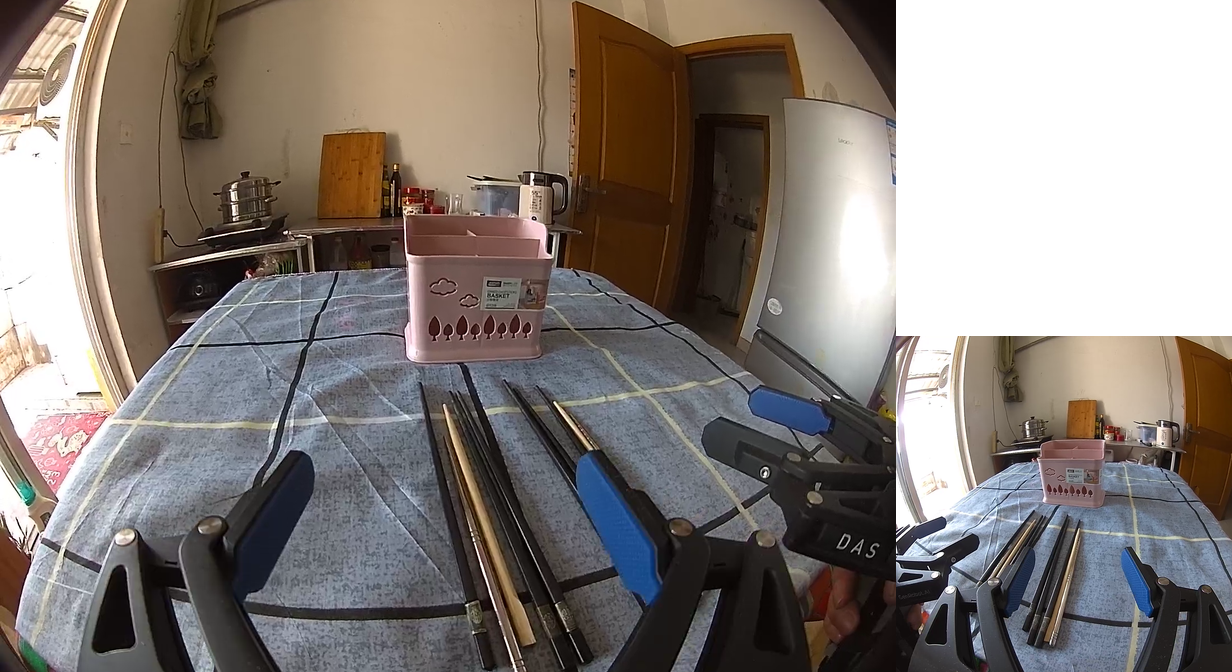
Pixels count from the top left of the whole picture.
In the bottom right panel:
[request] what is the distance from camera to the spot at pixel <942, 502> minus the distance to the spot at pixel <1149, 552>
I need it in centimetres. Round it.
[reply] 206
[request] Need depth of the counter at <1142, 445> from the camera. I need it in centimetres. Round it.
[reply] 118
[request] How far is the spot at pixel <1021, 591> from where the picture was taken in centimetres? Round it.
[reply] 8
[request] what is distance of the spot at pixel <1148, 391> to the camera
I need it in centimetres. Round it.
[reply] 119
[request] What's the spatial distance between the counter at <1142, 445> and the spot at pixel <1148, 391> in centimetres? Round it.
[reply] 70
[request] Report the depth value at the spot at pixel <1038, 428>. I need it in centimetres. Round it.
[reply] 145
